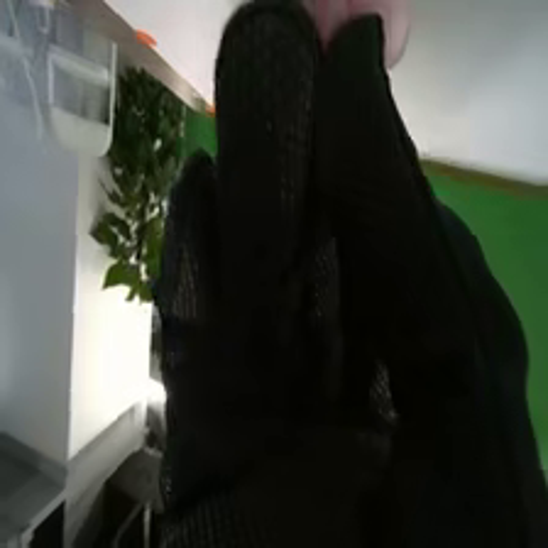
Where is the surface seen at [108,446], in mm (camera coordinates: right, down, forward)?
(-1975, 1154, 3224)

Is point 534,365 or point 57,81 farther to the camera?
point 57,81

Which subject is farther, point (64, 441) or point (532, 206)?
point (64, 441)

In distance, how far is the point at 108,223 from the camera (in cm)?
275.6

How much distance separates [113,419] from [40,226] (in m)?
1.432

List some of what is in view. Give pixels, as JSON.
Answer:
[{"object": "clear container", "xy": [81, 91]}]

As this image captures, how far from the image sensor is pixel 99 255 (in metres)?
2.816

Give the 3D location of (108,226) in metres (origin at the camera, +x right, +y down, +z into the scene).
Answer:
(-1.684, -0.259, 2.754)

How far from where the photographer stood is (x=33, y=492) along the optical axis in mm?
2730

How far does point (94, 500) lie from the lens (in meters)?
3.149

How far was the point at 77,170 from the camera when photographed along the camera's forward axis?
8.442 ft

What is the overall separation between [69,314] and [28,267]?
501mm

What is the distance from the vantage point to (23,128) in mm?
2613

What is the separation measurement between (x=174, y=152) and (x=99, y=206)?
0.825 m

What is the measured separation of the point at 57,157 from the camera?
259.1 cm

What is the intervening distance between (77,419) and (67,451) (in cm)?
18.2

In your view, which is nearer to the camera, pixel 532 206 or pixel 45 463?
pixel 532 206

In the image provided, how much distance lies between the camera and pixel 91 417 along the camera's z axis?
3.007 metres
